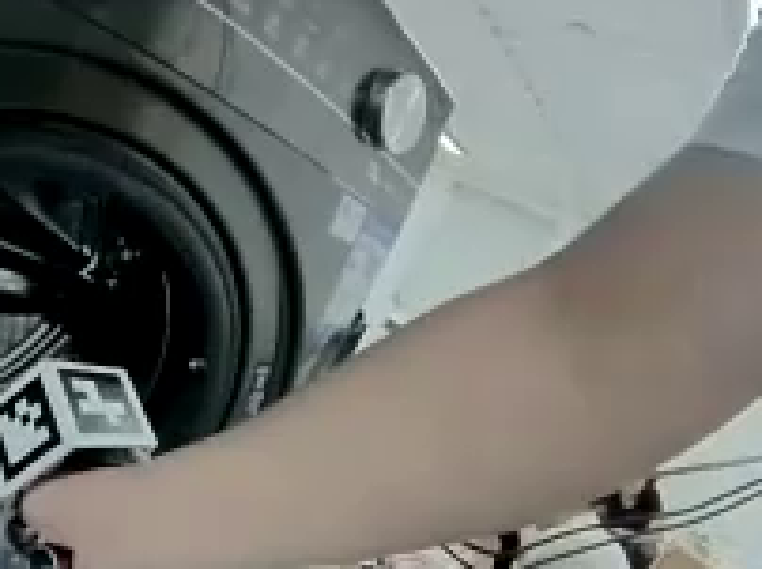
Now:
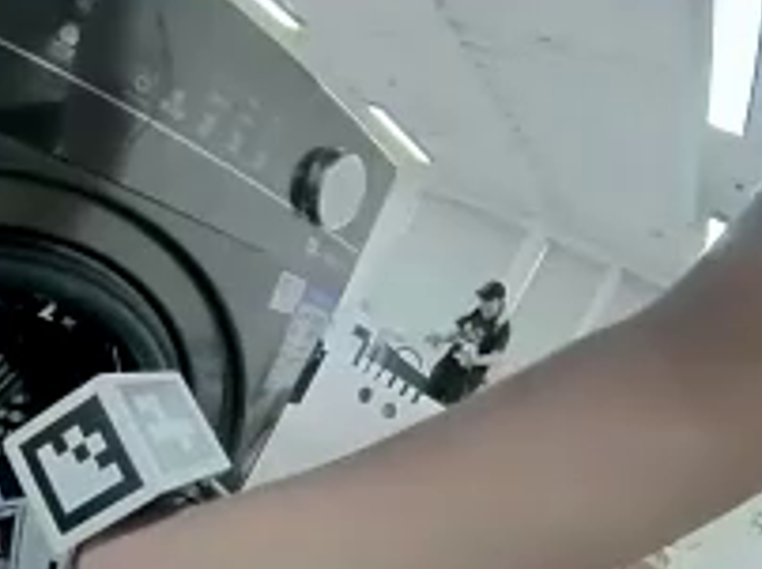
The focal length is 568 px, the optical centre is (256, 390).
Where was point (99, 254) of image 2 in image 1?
[159, 155]
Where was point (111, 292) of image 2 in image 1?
[169, 197]
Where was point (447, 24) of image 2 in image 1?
[476, 10]
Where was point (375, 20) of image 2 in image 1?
[404, 8]
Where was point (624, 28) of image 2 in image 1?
[656, 10]
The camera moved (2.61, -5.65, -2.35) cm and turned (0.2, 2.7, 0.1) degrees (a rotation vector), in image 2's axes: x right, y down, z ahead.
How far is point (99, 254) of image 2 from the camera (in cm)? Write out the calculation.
In image 1: (159, 155)
Lens distortion: too large to triangulate
Estimated depth ≈ 35.0 cm
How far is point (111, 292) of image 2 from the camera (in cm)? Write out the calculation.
In image 1: (169, 197)
Lens distortion: too large to triangulate
Estimated depth ≈ 37.4 cm
